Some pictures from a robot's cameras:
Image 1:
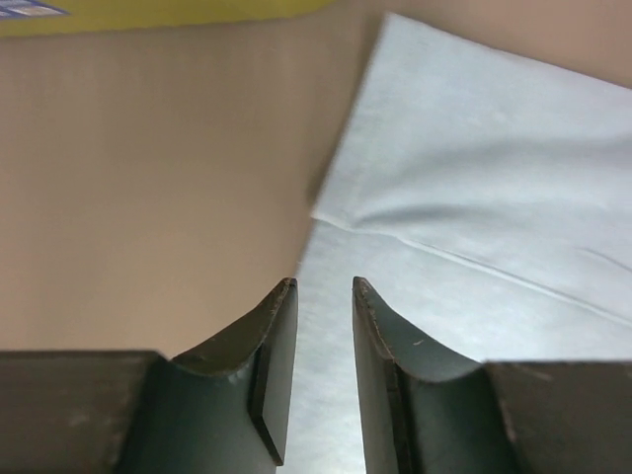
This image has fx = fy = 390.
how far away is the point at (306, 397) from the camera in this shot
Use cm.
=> 28.9
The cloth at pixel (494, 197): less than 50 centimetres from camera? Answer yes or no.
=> Yes
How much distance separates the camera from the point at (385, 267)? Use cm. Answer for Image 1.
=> 25.6
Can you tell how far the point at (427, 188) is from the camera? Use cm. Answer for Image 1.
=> 23.9
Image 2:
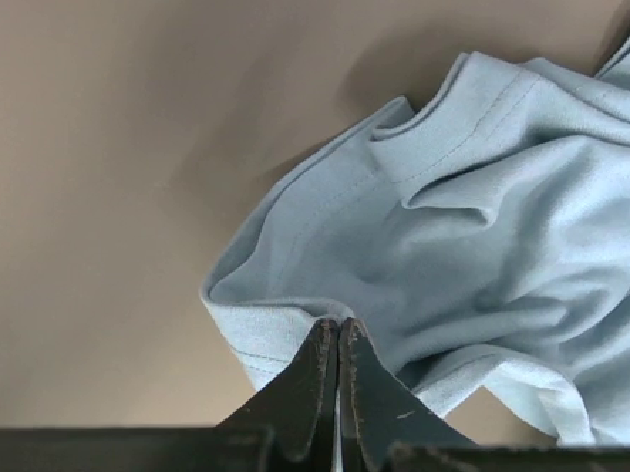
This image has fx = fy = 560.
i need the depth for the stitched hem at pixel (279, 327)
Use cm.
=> 17.0
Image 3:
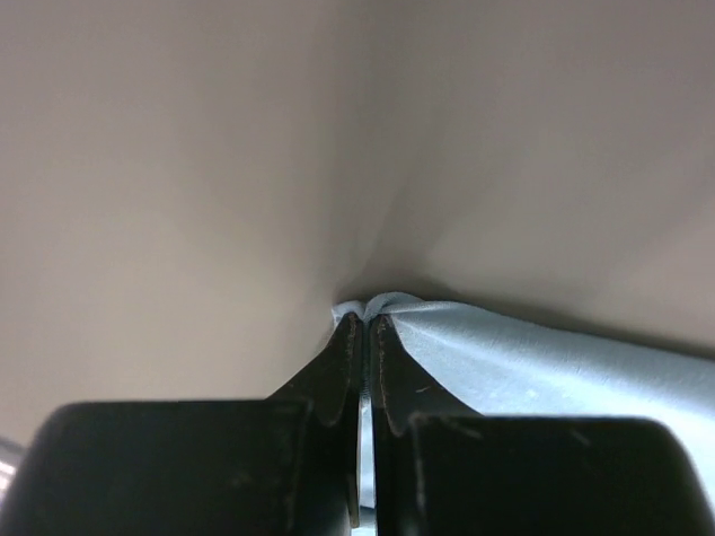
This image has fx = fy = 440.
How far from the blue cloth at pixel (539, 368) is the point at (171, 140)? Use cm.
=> 13.9
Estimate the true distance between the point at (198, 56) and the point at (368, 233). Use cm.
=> 6.8
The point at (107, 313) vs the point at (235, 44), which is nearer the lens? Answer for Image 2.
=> point at (235, 44)
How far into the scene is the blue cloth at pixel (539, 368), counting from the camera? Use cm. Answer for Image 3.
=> 14.6
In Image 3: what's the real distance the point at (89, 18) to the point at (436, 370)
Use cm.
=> 14.9
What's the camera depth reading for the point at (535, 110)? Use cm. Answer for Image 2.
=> 19.3
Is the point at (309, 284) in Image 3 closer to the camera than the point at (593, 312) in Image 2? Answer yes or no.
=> Yes
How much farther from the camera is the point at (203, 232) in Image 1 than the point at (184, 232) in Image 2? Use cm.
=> 5.4
